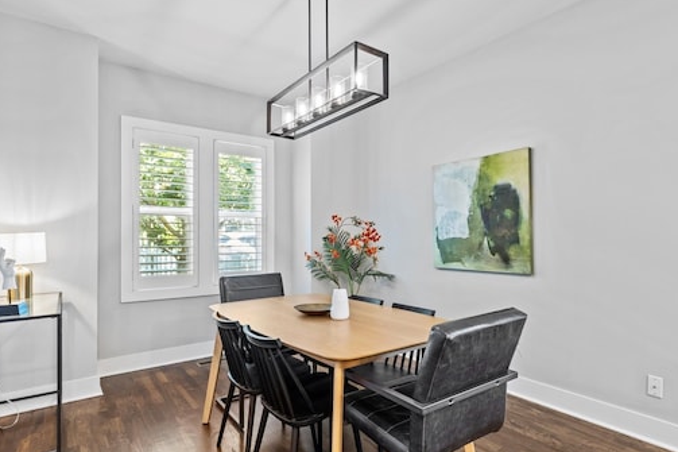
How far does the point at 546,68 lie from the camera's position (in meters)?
3.07

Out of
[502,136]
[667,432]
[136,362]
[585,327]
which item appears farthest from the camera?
[136,362]

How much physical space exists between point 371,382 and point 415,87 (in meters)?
3.22

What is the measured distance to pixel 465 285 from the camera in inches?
143

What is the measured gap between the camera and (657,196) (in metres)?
2.48

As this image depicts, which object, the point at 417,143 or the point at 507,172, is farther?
the point at 417,143

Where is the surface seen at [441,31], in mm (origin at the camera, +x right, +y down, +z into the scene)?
(823, -1544, 3283)

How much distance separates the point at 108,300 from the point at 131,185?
1.12 metres

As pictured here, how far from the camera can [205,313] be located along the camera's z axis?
4.57 m

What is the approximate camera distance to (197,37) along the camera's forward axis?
3541 millimetres

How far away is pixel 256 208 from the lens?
16.3ft

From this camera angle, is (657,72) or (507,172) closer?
(657,72)

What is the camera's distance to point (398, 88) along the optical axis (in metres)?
4.37

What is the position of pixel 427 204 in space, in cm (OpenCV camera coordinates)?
(88, -21, 399)

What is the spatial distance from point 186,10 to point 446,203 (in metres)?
2.60

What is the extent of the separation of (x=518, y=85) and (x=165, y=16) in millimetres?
2787

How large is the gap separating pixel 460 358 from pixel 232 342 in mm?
1341

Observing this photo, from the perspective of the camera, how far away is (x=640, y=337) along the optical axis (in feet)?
8.32

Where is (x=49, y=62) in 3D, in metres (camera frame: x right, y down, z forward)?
(-2.28, -1.29, 3.41)

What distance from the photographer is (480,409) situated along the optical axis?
5.60 feet

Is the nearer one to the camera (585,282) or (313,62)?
(585,282)

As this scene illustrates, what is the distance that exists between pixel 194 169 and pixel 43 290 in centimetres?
179

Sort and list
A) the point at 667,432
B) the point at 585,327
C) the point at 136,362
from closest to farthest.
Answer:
the point at 667,432 → the point at 585,327 → the point at 136,362
